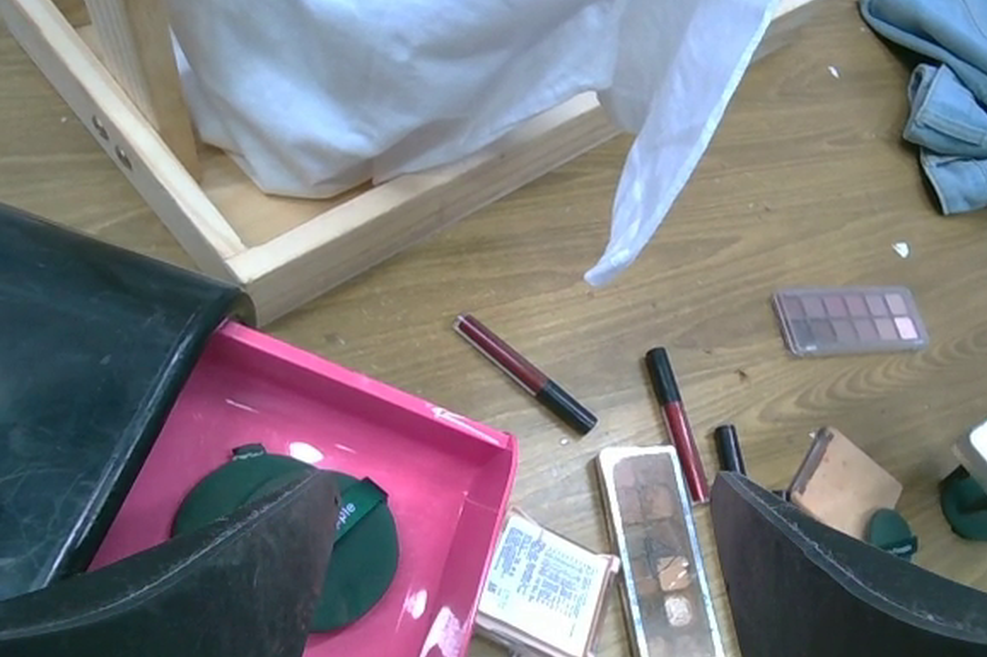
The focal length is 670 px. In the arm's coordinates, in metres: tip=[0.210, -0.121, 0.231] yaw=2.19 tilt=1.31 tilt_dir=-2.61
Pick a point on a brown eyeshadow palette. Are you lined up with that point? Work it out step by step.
Brown eyeshadow palette: pixel (856, 318)
Where the gripper would land if it went straight down: (456, 557)
Error right in the image ~ 0.316 m
Error up in the image ~ 0.222 m
Image right, in the arm's axes = (cos(yaw), sin(yaw)) = (cos(2.19), sin(2.19)) = (-0.580, 0.814)
Image up, in the arm's axes = (-sin(yaw), cos(yaw)) = (-0.814, -0.580)
Move = error right * image right + error up * image up = 0.316 * (-0.580, 0.814) + 0.222 * (-0.814, -0.580) = (-0.364, 0.128) m
Goal = tip + move = (0.210, -0.121) + (-0.364, 0.128) = (-0.154, 0.007) m
Length of the move = sqrt((-0.364)**2 + 0.128**2) = 0.386 m
Lined up (within 0.02 m)? 0.386 >= 0.02, so no
